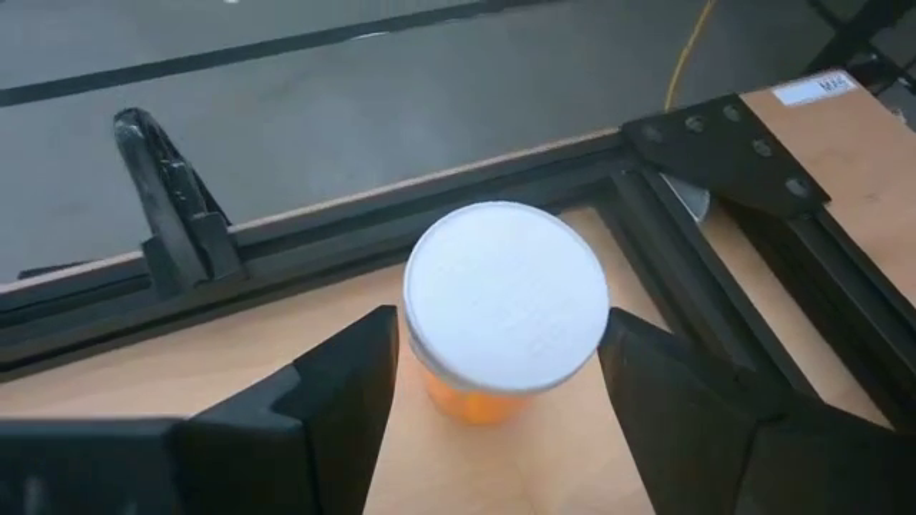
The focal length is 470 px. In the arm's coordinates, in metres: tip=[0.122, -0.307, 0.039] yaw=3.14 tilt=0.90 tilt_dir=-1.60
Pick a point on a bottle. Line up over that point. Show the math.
Bottle: pixel (503, 309)
Spot straight below the gripper: (501, 335)
Offset right in the image ~ -0.002 m
Offset up in the image ~ -0.002 m
Image right, in the arm's axes = (cos(yaw), sin(yaw)) = (cos(3.14), sin(3.14)) = (-1.000, 0.002)
Image up, in the arm's axes = (-sin(yaw), cos(yaw)) = (-0.002, -1.000)
Move = offset right * image right + offset up * image up = -0.002 * (-1.000, 0.002) + (-0.002) * (-0.002, -1.000) = (0.002, 0.002) m
New position = tip + move = (0.122, -0.307) + (0.002, 0.002) = (0.124, -0.305) m
Length of the move = sqrt(0.002**2 + 0.002**2) = 0.003 m
Already lined up (within 0.02 m)? 0.003 < 0.02, so yes
